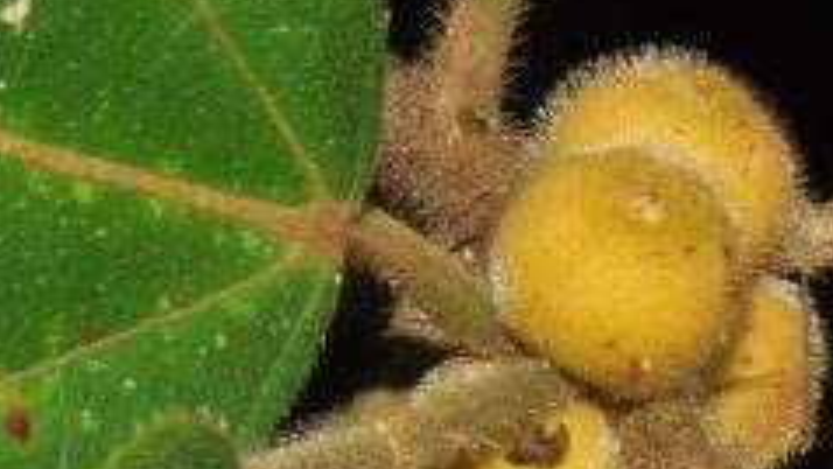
In real life, the yellow fig fruit at column 684, row 134 is about 0.013m long.
The z-distance from the camera to the fig fruit cluster is 0.245m.
